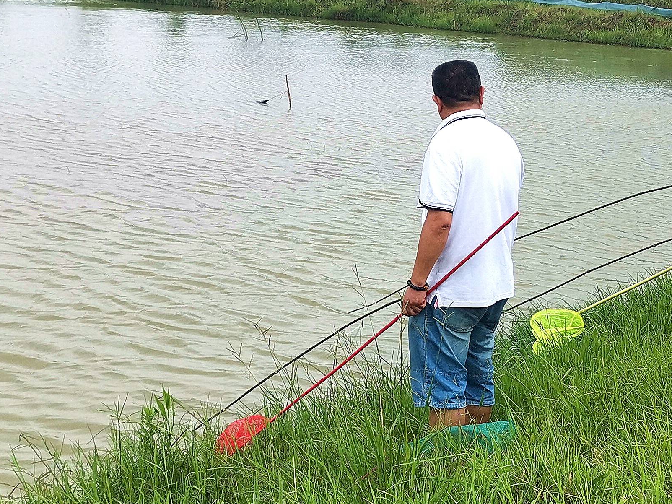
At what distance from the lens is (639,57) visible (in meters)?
24.4

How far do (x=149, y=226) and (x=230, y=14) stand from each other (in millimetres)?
26700

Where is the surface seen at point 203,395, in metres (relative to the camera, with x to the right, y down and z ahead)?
(-0.66, 0.72, 5.09)

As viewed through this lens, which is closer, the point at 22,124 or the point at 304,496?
the point at 304,496

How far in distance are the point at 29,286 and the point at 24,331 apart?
2.60ft

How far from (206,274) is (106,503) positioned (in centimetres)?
379

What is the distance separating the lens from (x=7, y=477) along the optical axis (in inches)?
168

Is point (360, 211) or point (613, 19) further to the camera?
point (613, 19)

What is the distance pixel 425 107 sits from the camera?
1532 centimetres

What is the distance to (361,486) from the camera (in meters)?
3.10

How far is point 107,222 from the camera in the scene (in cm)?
818

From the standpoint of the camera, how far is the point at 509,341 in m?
5.21

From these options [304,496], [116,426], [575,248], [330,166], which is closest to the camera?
[304,496]

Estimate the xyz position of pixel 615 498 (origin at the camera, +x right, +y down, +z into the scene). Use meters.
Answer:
(0.74, 0.66, 2.68)

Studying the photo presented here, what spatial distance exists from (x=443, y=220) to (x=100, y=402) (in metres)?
2.43

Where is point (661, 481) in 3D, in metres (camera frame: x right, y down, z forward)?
(0.87, 0.61, 2.69)

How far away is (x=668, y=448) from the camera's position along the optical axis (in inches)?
118

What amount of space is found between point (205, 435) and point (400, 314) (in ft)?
2.72

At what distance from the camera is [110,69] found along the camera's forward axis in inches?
725

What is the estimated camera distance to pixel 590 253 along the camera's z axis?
25.0 feet

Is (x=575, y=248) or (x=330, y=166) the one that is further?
(x=330, y=166)

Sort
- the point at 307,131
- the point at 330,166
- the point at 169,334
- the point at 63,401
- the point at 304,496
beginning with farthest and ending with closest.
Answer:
the point at 307,131
the point at 330,166
the point at 169,334
the point at 63,401
the point at 304,496

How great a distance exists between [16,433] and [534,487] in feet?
8.97
